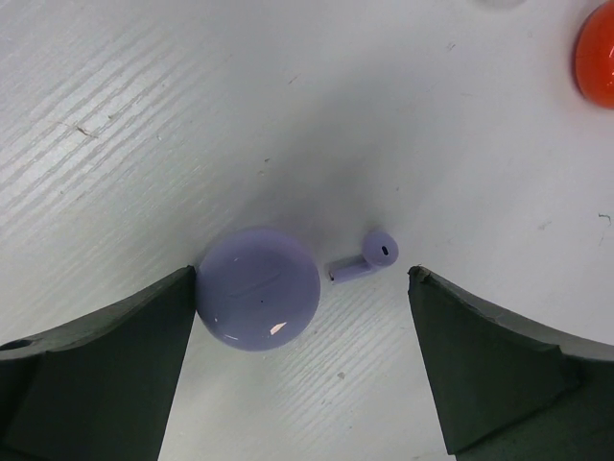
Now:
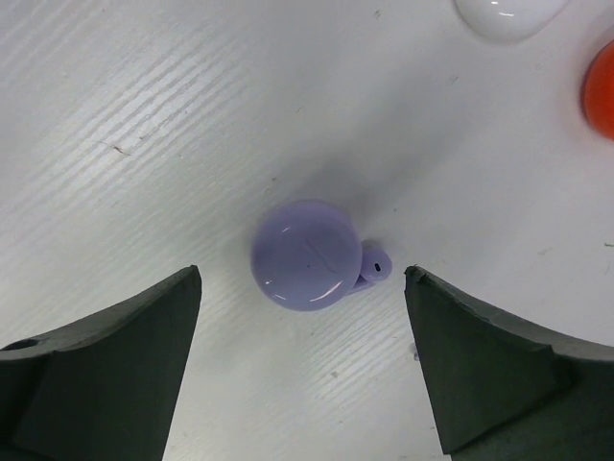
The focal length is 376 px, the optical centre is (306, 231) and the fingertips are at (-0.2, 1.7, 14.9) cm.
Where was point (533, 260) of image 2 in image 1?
[533, 235]
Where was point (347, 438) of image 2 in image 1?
[358, 444]
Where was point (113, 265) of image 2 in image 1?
[82, 270]
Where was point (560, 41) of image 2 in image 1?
[550, 7]
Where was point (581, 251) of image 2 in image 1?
[579, 222]
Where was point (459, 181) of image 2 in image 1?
[458, 155]
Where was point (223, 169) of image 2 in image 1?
[209, 150]
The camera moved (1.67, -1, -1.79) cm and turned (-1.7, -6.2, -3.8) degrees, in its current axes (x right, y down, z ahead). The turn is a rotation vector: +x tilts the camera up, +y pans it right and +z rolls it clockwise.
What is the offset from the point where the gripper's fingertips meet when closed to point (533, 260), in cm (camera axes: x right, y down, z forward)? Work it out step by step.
Match in image 1: (533, 235)
Lens distortion: small
With the camera's turn undone = (533, 235) rotated by (1.7, 6.2, 3.8) degrees = (592, 241)
Disparity in x = 592 − 533 = 59 px
Pixels from centre = 592 − 306 = 286 px
Depth = (focal length × move right − pixels from centre × move ahead) / disparity = (376 × 1.67 − 286 × (-1.79)) / 59 = (627.92 − (-511.94)) / 59 = 1139.86 / 59 = 19.3 cm
Right of the camera = (x − centre x) × depth / focal length = (533 − 306) × 19.3 / 376 = 11.7 cm
Down from the camera = (y − centre y) × depth / focal length = (260 − 231) × 19.3 / 376 = 1.5 cm
From the fingertips = (right, down, depth) − fingertips = (11.7, 1.5, 19.3) − (-0.2, 1.7, 14.9) = (11.9, -0.2, 4.4) cm
Between the fingers? no
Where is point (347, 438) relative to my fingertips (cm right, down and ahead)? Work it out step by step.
Match in image 1: (358, 444)
Lens distortion: small
With the camera's turn undone = (358, 444) rotated by (1.7, 6.2, 3.8) degrees = (385, 438)
Disparity in x = 385 − 347 = 38 px
Pixels from centre = 385 − 306 = 79 px
Depth = (focal length × move right − pixels from centre × move ahead) / disparity = (376 × 1.67 − 79 × (-1.79)) / 38 = (627.92 − (-141.41)) / 38 = 769.33 / 38 = 20.2 cm
Right of the camera = (x − centre x) × depth / focal length = (347 − 306) × 20.2 / 376 = 2.2 cm
Down from the camera = (y − centre y) × depth / focal length = (438 − 231) × 20.2 / 376 = 11.1 cm
From the fingertips = (right, down, depth) − fingertips = (2.2, 11.1, 20.2) − (-0.2, 1.7, 14.9) = (2.4, 9.4, 5.3) cm
Between the fingers? no
